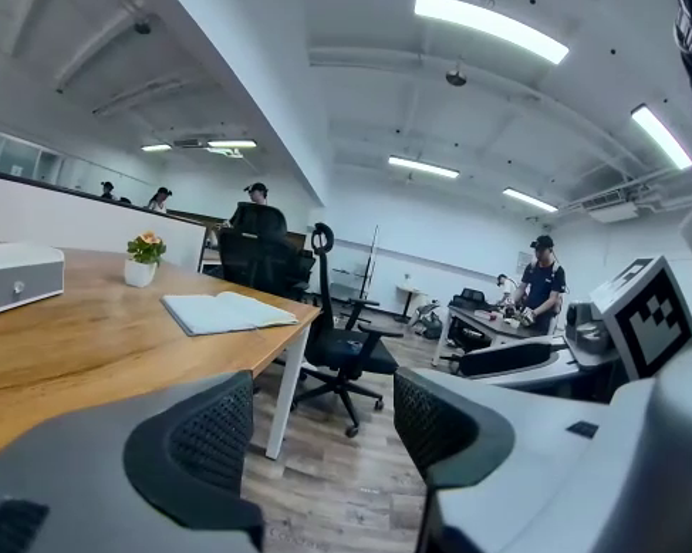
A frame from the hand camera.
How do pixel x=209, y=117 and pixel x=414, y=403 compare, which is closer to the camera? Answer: pixel x=414, y=403
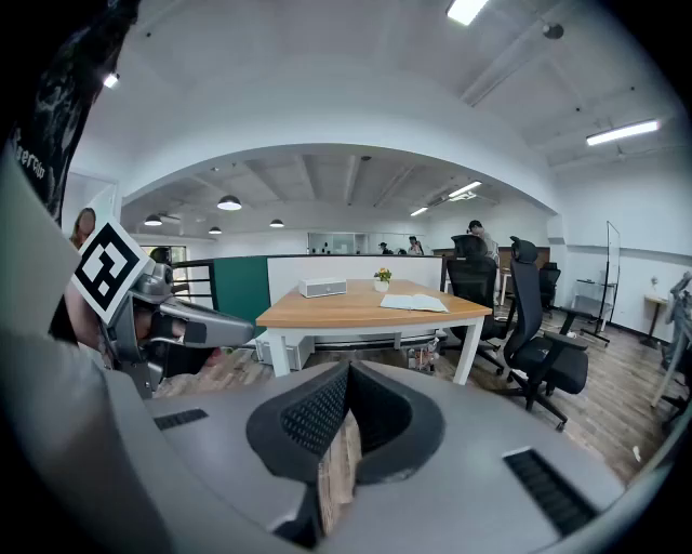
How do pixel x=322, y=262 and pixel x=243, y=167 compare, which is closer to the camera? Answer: pixel x=322, y=262
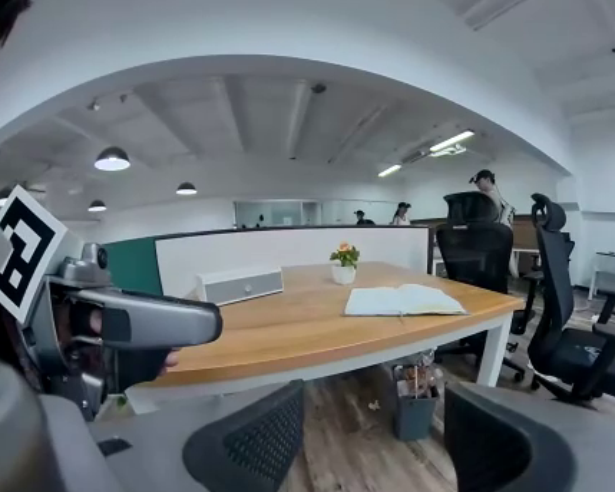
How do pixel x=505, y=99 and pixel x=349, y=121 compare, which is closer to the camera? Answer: pixel x=505, y=99
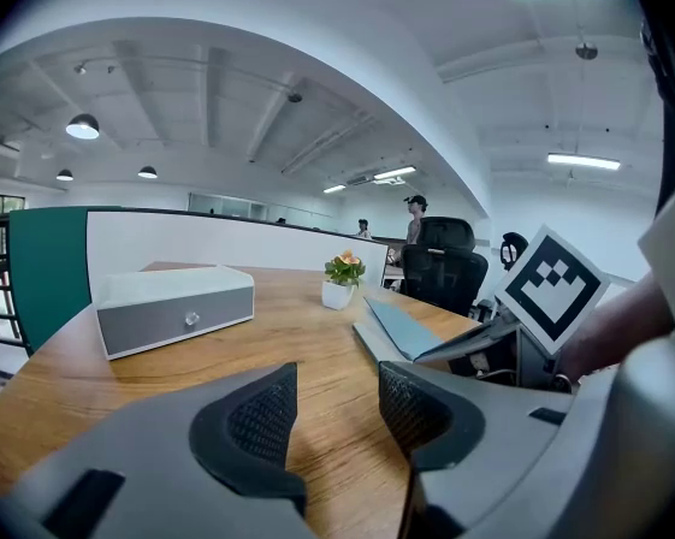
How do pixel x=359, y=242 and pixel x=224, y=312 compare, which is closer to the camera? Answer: pixel x=224, y=312
